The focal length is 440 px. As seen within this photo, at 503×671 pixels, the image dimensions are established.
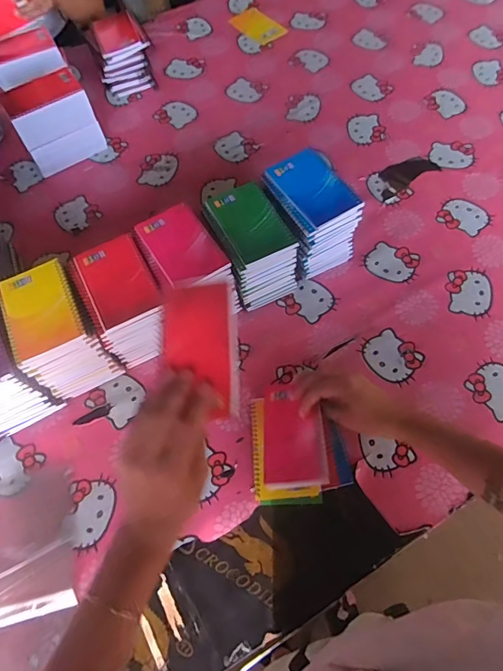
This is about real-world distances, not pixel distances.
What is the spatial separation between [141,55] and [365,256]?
25.46 inches

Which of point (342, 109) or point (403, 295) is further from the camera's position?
point (342, 109)

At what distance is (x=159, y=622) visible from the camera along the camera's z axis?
53.1cm

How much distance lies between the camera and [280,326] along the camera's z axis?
68.3cm

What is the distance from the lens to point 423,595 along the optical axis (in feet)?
4.35

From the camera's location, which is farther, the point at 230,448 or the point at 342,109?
the point at 342,109

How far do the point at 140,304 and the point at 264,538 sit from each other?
338 mm

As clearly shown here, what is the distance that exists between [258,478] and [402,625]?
0.29 meters

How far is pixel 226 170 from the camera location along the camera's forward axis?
0.84 meters

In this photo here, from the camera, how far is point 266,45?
3.343 ft

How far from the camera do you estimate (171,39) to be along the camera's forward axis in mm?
1038

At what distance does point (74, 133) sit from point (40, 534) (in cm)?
67.7

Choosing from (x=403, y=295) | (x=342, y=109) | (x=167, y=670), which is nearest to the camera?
(x=167, y=670)

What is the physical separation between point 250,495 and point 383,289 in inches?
14.80

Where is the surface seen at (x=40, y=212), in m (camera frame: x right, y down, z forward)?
(-0.382, -0.224, 0.835)

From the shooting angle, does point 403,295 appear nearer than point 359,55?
Yes

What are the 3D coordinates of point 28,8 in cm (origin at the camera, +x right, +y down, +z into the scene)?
(-42.2, -62.5, 87.2)

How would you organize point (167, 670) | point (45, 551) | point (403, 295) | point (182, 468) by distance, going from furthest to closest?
point (403, 295), point (45, 551), point (167, 670), point (182, 468)

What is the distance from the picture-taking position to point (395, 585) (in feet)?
4.45

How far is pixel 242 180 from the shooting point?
83.3cm

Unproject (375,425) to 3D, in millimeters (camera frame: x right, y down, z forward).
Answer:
(151, 109, 524)

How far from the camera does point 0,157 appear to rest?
0.91 meters

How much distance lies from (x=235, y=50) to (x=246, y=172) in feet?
1.28
